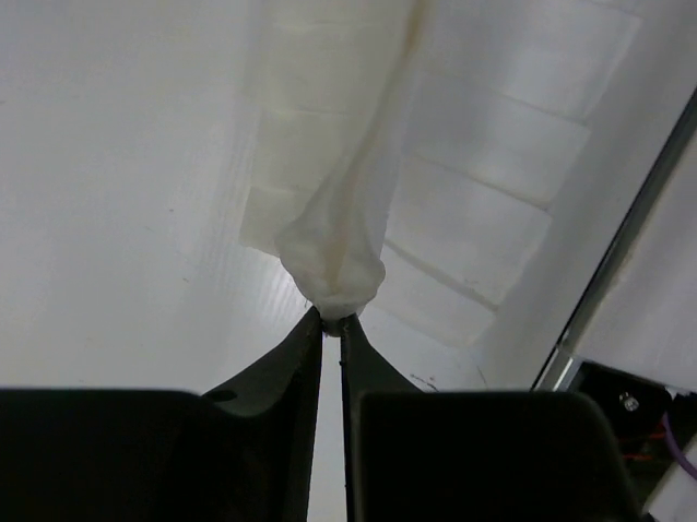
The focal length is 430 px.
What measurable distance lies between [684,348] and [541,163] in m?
0.173

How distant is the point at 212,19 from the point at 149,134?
0.268 ft

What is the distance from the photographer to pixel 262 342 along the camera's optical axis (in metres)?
0.319

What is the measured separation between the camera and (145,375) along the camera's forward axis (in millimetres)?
332

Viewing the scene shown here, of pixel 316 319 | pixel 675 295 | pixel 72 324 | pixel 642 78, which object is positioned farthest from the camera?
pixel 72 324

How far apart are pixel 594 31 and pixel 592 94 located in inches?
1.36

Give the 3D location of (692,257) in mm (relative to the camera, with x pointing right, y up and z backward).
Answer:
(227, 2, -281)

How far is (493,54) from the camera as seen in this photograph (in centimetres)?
25.4

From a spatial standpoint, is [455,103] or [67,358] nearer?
[455,103]

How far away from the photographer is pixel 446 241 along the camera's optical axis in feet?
0.949

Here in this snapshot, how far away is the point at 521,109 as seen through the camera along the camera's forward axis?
262 mm

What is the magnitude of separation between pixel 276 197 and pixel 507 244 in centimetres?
15.6

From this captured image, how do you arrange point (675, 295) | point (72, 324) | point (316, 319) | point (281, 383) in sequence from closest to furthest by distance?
point (281, 383)
point (316, 319)
point (675, 295)
point (72, 324)

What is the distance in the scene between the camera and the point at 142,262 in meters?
0.303

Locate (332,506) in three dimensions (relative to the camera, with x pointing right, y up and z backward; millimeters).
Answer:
(-3, -42, -73)

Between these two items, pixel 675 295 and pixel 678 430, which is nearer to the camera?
pixel 675 295

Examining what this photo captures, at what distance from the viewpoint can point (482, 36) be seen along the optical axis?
251 millimetres

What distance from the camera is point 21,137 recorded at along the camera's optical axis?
0.280 m

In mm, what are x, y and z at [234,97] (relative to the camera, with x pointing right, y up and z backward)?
(-71, 101, -266)

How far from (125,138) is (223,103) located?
70 mm

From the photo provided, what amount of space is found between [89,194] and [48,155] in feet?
0.114

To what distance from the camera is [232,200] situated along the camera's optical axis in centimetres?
28.6
